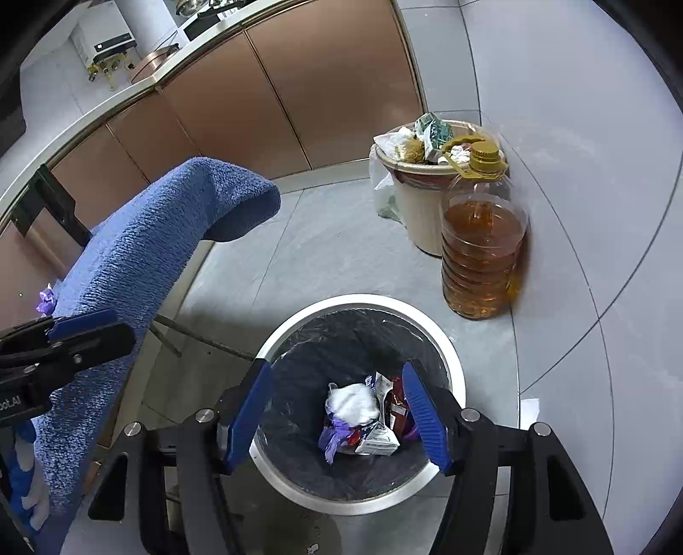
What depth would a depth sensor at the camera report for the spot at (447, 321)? 540 mm
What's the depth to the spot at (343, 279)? 704 mm
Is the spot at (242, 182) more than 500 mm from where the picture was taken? no
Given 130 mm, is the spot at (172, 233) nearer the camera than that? no
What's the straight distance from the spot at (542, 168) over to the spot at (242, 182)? 420 mm
